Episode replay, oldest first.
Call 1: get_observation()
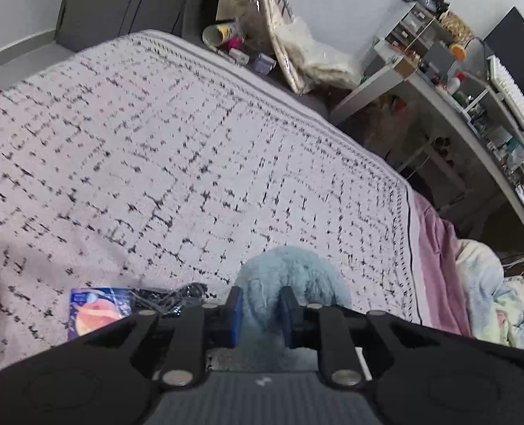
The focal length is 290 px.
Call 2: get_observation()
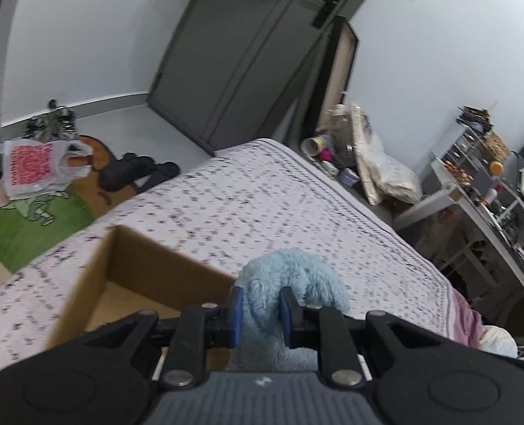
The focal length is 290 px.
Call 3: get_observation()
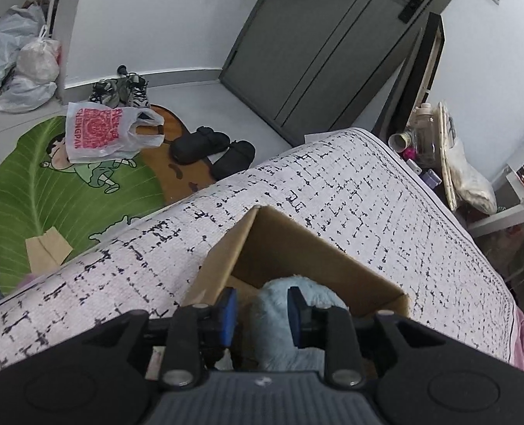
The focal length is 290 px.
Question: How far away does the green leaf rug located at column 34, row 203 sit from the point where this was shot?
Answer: 0.623 m.

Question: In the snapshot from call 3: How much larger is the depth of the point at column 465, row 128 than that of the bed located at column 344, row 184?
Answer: 0.463 m.

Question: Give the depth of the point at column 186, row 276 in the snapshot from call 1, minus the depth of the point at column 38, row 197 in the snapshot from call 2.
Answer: -0.513 m.

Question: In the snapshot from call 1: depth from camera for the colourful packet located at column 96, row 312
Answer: 0.177 m.

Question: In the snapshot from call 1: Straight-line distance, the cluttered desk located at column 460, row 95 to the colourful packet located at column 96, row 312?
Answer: 1.076 m.

